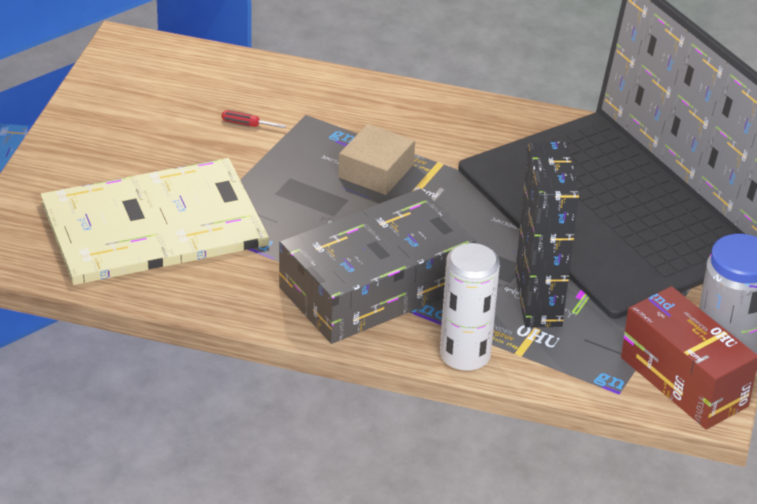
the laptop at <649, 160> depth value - 2.41 m
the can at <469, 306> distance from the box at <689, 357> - 0.22 m
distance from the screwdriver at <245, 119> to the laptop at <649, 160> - 0.47 m
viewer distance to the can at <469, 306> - 2.08 m
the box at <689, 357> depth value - 2.06 m
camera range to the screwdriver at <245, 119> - 2.44 m
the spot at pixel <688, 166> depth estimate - 2.35 m
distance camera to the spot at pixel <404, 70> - 4.04 m
